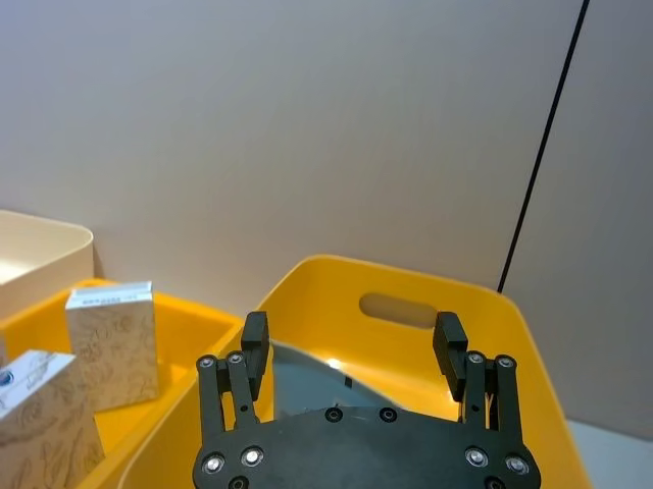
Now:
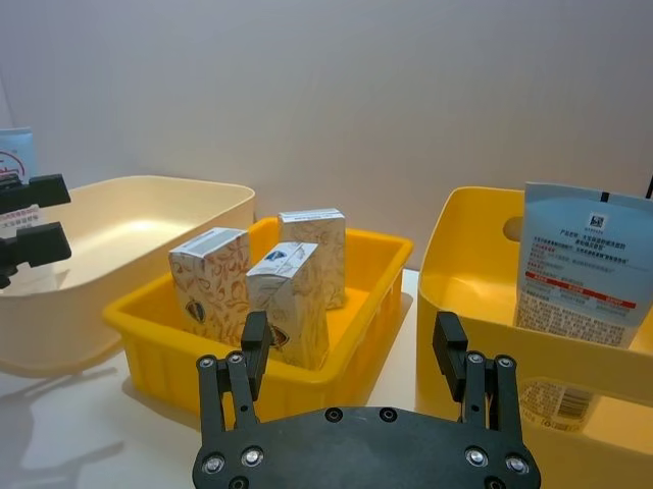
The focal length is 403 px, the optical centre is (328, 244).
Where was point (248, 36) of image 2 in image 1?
[78, 55]
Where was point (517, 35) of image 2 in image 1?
[371, 95]
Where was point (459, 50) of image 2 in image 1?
[311, 104]
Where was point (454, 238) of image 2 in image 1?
[305, 313]
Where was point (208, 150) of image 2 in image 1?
[42, 181]
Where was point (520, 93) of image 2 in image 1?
[376, 159]
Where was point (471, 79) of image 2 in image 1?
[325, 138]
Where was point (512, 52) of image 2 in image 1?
[367, 113]
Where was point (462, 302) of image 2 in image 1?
hidden
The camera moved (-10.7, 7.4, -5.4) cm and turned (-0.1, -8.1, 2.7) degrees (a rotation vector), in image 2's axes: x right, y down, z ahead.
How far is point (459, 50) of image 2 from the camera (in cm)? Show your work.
Same point in image 1: (311, 104)
Lens distortion: small
With the camera's turn undone = (311, 104) rotated by (0.1, 8.1, -2.7) degrees = (361, 102)
Parallax in x = 361 - 459 = -98 px
Pixels from centre = 361 - 328 = 33 px
Depth = (focal length * move right - pixels from centre * move ahead) / parallax = (403 * (-10.7) - 33 * (-5.4)) / (-98) = (-4312.1 - (-178.2)) / (-98) = -4133.9 / (-98) = 42.2 cm
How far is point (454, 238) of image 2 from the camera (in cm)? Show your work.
Same point in image 1: (305, 313)
Lens distortion: small
With the camera's turn undone = (305, 313) rotated by (0.1, 8.1, -2.7) degrees = (365, 312)
Parallax in x = 365 - 454 = -89 px
Pixels from centre = 365 - 328 = 37 px
Depth = (focal length * move right - pixels from centre * move ahead) / parallax = (403 * (-10.7) - 37 * (-5.4)) / (-89) = (-4312.1 - (-199.8)) / (-89) = -4112.3 / (-89) = 46.2 cm
